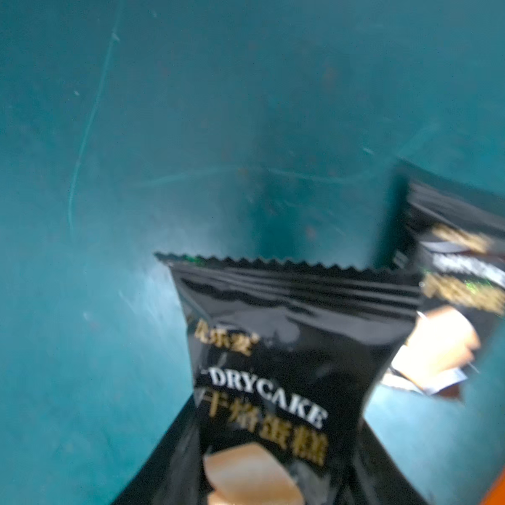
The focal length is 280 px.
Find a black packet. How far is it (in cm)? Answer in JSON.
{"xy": [473, 251], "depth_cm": 9.2}
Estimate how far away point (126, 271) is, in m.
0.11
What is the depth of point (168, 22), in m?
0.09
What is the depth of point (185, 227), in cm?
10.7
